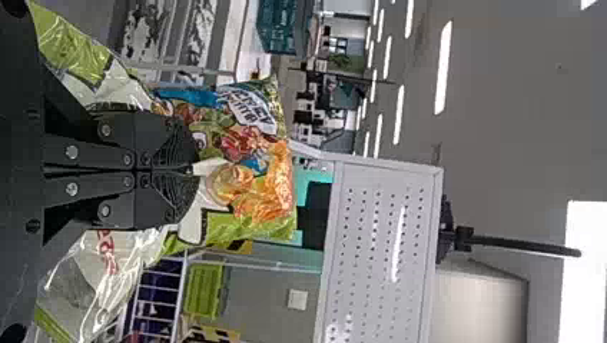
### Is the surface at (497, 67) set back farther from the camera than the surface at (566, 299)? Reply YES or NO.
YES

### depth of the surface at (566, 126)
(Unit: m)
1.98m

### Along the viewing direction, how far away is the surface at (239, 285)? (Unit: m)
2.17m

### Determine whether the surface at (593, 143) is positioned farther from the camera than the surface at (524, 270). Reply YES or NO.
NO

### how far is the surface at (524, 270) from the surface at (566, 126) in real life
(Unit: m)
1.00m

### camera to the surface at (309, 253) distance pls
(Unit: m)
2.20m

